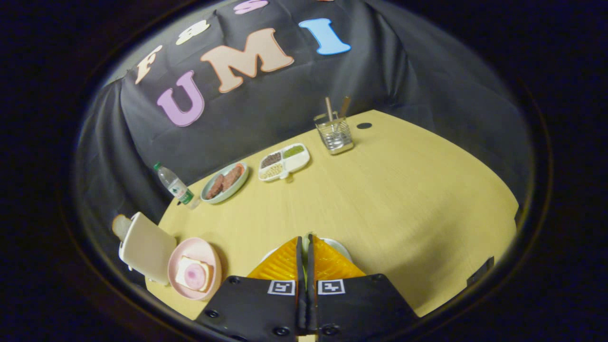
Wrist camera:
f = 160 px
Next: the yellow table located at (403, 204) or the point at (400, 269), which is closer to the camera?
The point at (400, 269)
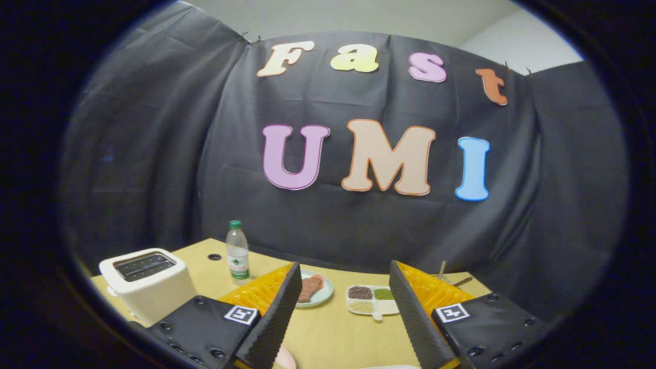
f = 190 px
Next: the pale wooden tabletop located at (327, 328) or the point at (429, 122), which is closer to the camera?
The pale wooden tabletop located at (327, 328)
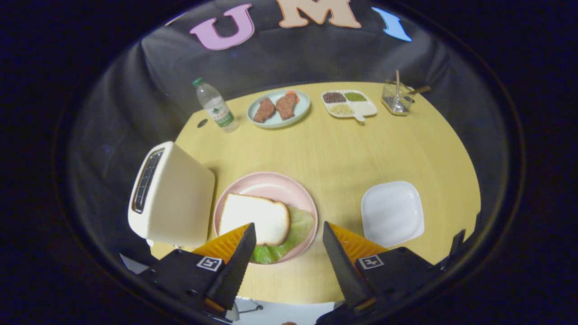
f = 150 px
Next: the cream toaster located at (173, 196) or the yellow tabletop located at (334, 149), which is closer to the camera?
The cream toaster
